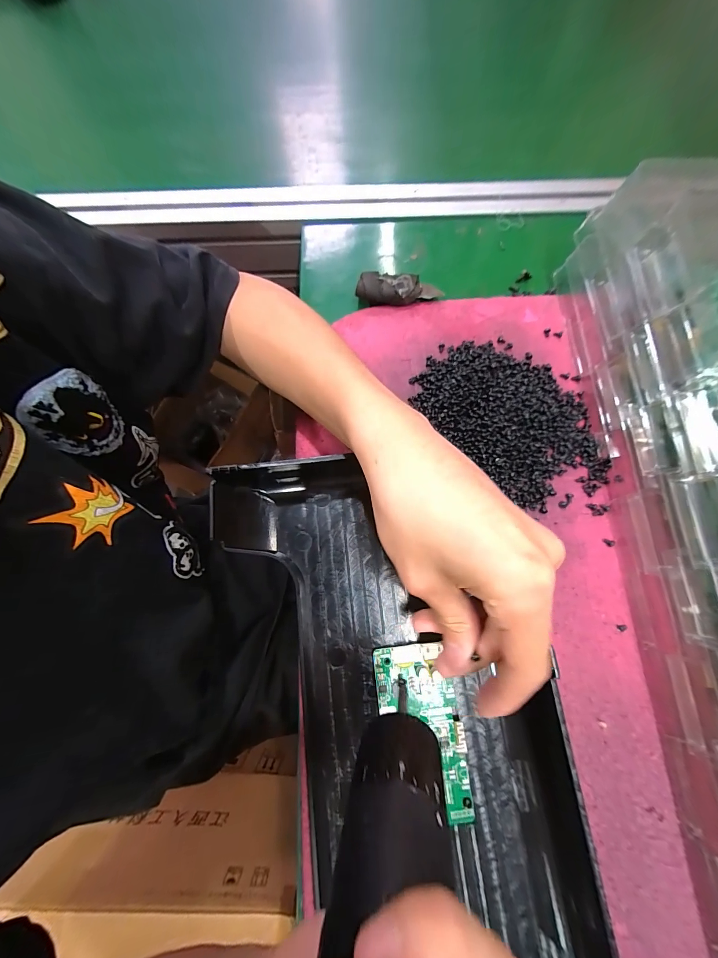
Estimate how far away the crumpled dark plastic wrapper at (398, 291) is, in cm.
27.9
